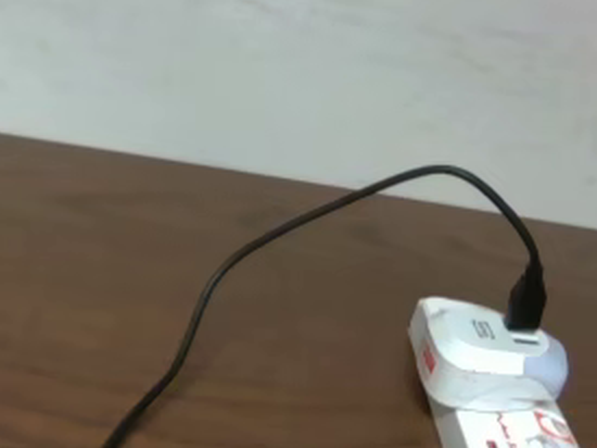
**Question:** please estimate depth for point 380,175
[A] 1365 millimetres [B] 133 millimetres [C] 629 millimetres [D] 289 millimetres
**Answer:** [C]

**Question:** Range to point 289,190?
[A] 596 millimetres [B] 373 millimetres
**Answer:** [A]

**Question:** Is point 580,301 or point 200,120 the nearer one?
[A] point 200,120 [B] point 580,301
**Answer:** [B]

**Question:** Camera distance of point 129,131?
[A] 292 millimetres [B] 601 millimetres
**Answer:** [B]

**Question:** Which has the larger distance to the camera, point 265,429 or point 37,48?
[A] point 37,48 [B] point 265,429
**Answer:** [A]

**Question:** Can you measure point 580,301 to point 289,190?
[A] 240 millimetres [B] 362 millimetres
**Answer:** [A]

